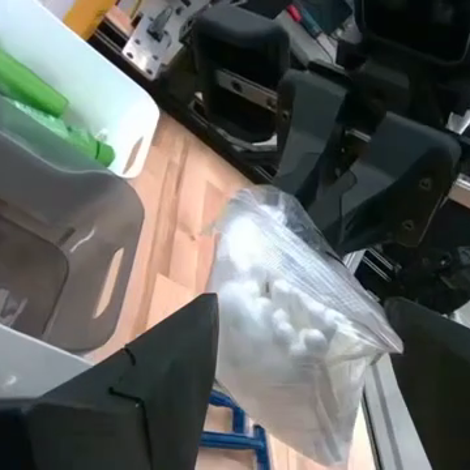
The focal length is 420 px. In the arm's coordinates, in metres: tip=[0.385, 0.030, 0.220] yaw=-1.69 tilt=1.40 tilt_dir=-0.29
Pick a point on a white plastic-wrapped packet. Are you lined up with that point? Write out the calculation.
White plastic-wrapped packet: pixel (306, 330)
Where the gripper would land, going straight down: (303, 312)
Error right in the picture ≈ -0.002 m
Error up in the picture ≈ -0.008 m
Picture right, in the arm's axes = (cos(yaw), sin(yaw)) = (cos(-1.69), sin(-1.69)) = (-0.119, -0.993)
Picture up, in the arm's axes = (-sin(yaw), cos(yaw)) = (0.993, -0.119)
Move = error right · picture right + error up · picture up = -0.002 · (-0.119, -0.993) + (-0.008) · (0.993, -0.119) = (-0.008, 0.003) m
Goal = tip + move = (0.385, 0.030) + (-0.008, 0.003) = (0.377, 0.033) m
Distance to move = √((-0.008)² + 0.003²) = 0.009 m
Lined up (within 0.02 m)? 0.009 < 0.02, so yes
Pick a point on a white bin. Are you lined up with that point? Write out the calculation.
White bin: pixel (114, 110)
Where the gripper would land, going straight down: (303, 312)
Error right in the picture ≈ -0.080 m
Error up in the picture ≈ 0.315 m
Picture right, in the arm's axes = (cos(yaw), sin(yaw)) = (cos(-1.69), sin(-1.69)) = (-0.119, -0.993)
Picture up, in the arm's axes = (-sin(yaw), cos(yaw)) = (0.993, -0.119)
Move = error right · picture right + error up · picture up = -0.080 · (-0.119, -0.993) + 0.315 · (0.993, -0.119) = (0.322, 0.042) m
Goal = tip + move = (0.385, 0.030) + (0.322, 0.042) = (0.707, 0.072) m
Distance to move = √(0.322² + 0.042²) = 0.325 m
Lined up (within 0.02 m)? 0.325 ≥ 0.02, so no
